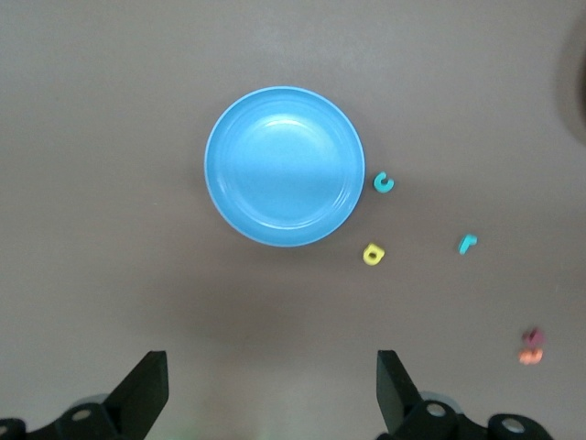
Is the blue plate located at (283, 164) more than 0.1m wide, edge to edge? Yes.
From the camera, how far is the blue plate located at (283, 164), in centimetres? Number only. 45.6
